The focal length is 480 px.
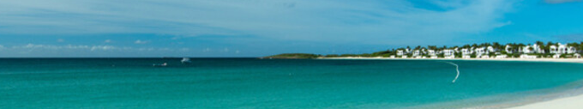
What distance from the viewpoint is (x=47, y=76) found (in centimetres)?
5061

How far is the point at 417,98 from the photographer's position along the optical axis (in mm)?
23521

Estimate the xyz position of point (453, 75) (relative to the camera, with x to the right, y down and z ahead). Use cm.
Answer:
(1689, 226, 5084)

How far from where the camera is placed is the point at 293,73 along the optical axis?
60.8 m

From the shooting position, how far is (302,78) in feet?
151

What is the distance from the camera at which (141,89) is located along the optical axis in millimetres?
30351

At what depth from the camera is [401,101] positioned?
21763 millimetres

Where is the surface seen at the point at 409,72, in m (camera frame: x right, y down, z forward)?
(15.04, 2.33, 61.98)

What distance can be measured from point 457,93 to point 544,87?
744 centimetres

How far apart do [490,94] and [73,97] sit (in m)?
21.8

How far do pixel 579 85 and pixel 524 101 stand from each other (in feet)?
46.5

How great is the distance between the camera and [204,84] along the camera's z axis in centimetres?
3619

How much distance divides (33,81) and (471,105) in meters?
36.1

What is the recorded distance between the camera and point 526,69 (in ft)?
226

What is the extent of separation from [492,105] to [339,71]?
156 ft

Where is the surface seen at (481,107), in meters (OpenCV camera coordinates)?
(7.19, 2.03, 18.43)

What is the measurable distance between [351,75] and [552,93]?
97.7ft

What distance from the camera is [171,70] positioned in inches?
2841
